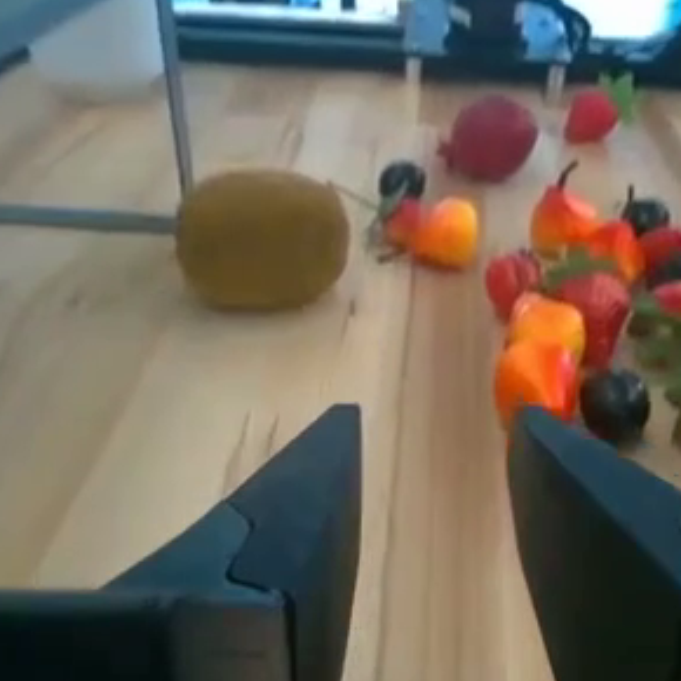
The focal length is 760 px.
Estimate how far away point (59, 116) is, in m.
0.49
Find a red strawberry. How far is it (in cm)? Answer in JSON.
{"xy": [595, 290], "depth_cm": 29.3}
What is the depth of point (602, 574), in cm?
7.4
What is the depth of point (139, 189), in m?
0.41
